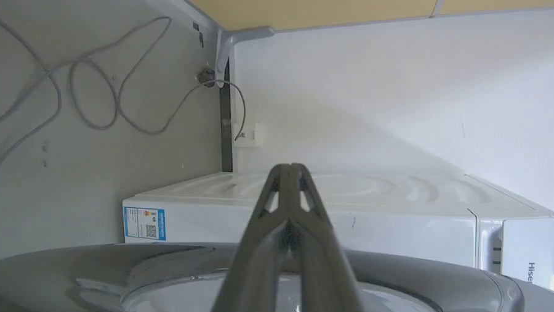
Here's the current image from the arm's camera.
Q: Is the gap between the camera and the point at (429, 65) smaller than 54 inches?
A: Yep.
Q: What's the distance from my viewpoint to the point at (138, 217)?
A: 27.4 inches.
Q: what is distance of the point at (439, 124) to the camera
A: 38.3 inches.
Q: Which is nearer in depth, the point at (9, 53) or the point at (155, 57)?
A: The point at (9, 53).
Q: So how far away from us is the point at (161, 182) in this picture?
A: 32.9 inches.
